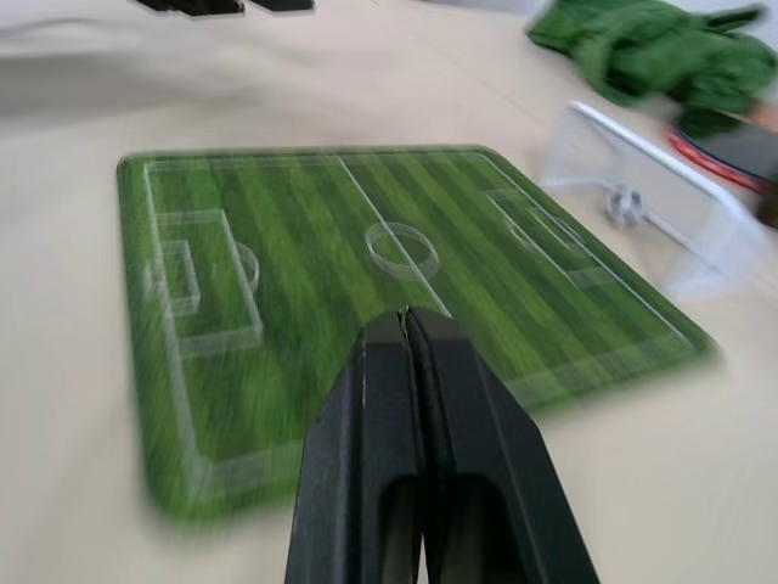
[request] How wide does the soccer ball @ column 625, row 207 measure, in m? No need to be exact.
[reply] 0.02
